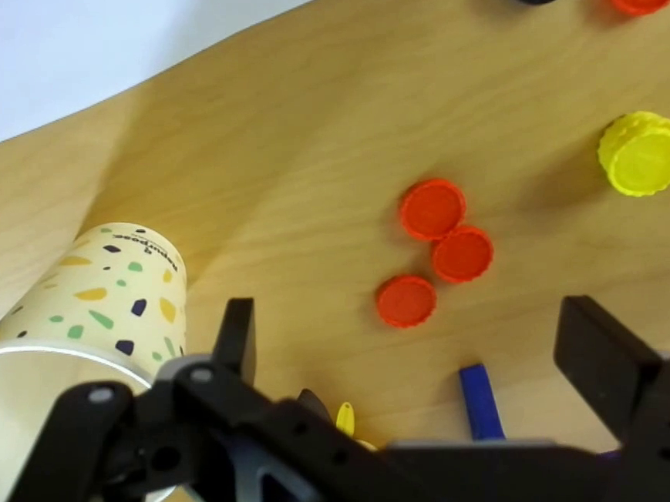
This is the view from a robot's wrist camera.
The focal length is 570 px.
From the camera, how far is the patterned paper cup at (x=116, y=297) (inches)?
8.3 inches.

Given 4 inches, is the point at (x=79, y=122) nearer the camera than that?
No.

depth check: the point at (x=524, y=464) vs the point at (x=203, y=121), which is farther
The point at (x=203, y=121).

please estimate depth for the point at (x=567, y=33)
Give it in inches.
9.7 inches.

